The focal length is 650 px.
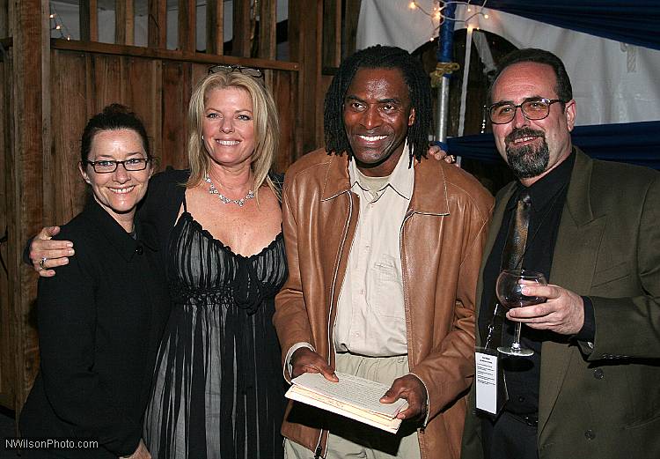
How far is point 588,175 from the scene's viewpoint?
200cm

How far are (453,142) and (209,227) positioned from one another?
2.10 m

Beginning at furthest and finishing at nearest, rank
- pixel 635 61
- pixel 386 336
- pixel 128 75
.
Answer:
pixel 128 75 > pixel 635 61 > pixel 386 336

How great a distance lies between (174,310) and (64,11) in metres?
4.39

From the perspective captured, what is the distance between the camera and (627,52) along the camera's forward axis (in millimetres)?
3287

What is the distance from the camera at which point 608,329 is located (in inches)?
69.1

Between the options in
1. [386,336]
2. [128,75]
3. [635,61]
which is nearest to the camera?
[386,336]

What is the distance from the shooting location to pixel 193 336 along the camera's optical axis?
247cm

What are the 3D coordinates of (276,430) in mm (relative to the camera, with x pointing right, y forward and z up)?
(-213, 2605, -802)

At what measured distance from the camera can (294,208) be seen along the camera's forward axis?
8.29ft

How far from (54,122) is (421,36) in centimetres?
247

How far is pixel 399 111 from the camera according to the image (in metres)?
2.32

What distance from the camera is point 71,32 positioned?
607 centimetres

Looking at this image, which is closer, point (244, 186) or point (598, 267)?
point (598, 267)

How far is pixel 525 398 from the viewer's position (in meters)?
2.00

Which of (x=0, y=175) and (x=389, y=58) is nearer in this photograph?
(x=389, y=58)

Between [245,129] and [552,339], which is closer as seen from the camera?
[552,339]

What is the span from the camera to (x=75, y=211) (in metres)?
4.03

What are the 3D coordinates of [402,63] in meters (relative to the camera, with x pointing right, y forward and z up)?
(0.27, 2.38, 0.60)

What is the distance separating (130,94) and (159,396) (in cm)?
234

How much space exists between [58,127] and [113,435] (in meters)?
2.37

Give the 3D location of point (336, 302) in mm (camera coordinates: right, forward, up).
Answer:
(24, 2381, -267)

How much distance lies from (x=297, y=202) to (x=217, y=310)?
0.51 metres
